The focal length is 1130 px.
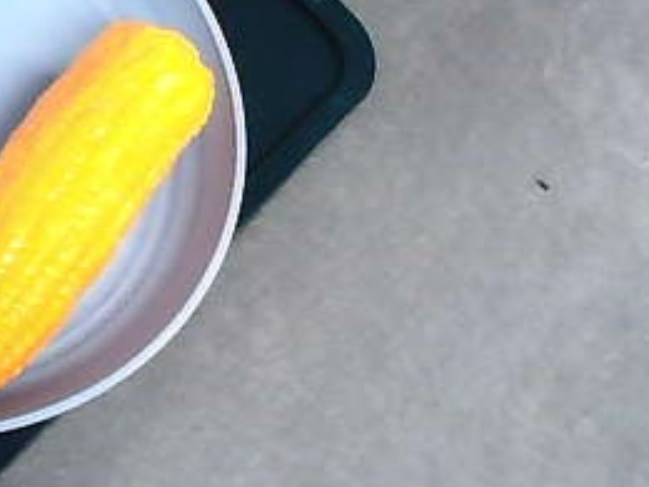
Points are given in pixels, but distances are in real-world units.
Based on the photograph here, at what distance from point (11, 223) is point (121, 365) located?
0.053 m

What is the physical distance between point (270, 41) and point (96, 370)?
15.2cm

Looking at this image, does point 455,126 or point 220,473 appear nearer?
point 220,473

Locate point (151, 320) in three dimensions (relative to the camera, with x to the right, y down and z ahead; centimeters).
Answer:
(-5.4, 2.4, 34.8)

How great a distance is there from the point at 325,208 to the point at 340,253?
1.8 cm

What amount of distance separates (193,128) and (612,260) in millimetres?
184

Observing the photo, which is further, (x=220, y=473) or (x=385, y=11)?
(x=385, y=11)

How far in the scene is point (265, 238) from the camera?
404 millimetres

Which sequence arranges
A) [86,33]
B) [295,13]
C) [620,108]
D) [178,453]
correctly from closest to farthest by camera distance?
[178,453], [86,33], [295,13], [620,108]

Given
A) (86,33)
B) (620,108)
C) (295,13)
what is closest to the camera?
(86,33)

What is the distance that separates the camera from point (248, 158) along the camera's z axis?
0.407 meters

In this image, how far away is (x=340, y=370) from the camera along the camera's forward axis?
1.300 feet

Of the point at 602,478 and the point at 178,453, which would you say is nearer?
the point at 178,453

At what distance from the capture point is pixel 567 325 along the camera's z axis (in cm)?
43.6

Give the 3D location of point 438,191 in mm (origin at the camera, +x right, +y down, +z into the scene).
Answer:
(43, -20, 435)

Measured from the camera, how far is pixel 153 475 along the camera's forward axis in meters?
0.360

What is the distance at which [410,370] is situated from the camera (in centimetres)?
40.6

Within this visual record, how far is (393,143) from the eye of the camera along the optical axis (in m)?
0.435

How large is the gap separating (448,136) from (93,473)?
190mm

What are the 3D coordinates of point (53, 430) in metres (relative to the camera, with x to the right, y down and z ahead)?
(-0.086, 0.060, 0.354)

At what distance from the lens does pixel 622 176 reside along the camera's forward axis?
468 mm

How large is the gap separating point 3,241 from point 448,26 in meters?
0.216

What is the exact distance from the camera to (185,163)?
377 millimetres
